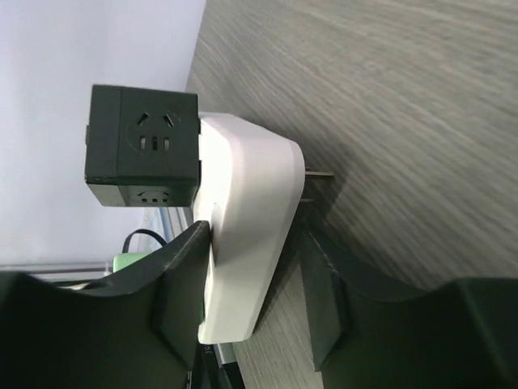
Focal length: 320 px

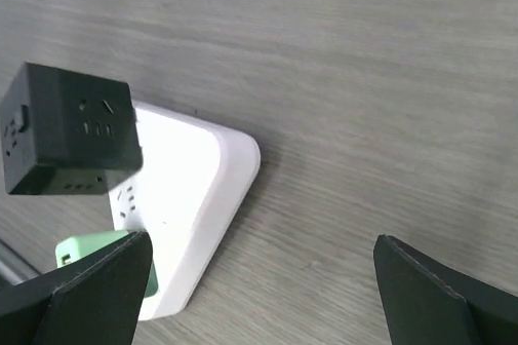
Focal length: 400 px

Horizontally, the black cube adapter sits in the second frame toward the left.
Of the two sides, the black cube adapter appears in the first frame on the left.
